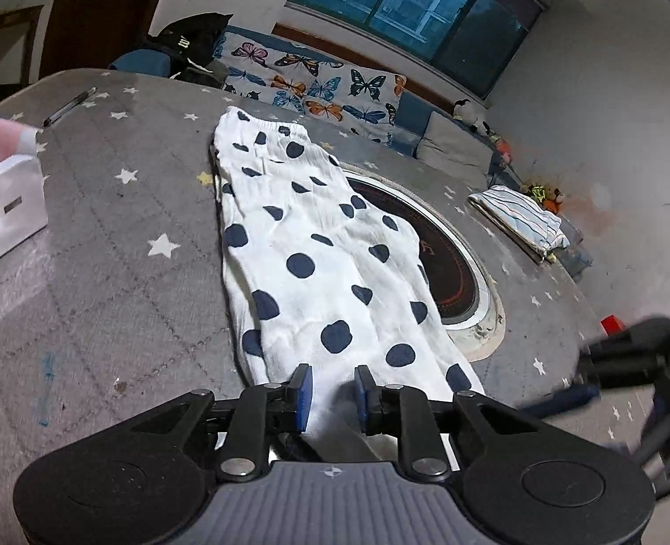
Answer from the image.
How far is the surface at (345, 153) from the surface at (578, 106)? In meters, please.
Somewhere around 2.576 meters.

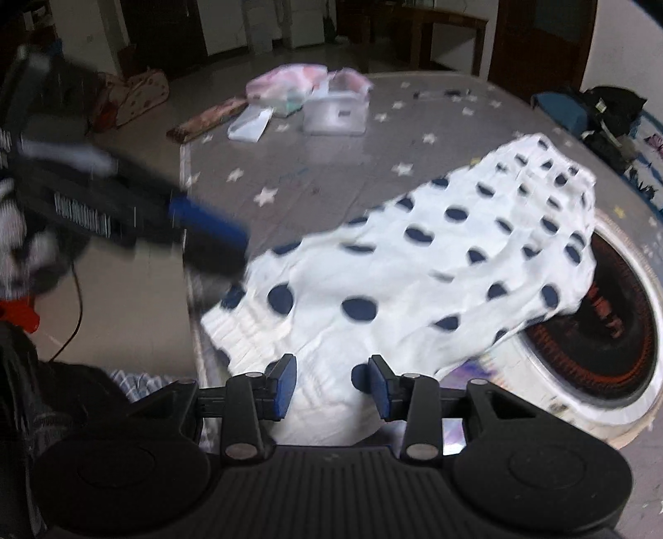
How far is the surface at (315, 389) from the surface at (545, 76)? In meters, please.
Somewhere around 2.685 meters.

